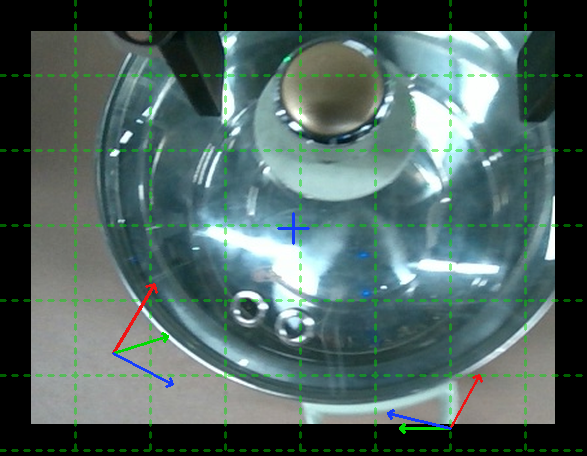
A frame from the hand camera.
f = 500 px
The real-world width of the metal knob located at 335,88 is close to 3.9 centimetres.
